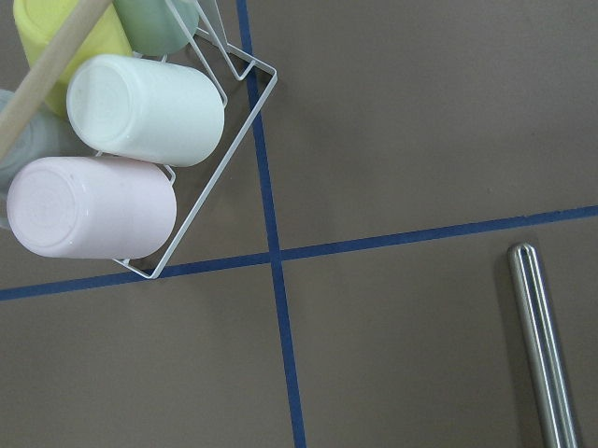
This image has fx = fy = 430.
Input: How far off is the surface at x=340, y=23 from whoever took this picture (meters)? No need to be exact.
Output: 0.43 m
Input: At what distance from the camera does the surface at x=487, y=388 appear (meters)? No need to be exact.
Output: 0.38 m
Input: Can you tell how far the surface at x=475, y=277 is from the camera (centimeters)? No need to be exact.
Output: 39 cm
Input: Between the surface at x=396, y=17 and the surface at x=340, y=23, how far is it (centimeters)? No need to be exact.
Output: 6 cm
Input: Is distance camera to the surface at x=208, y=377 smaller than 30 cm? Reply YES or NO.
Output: NO
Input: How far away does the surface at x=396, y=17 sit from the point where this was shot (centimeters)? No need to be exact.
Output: 43 cm
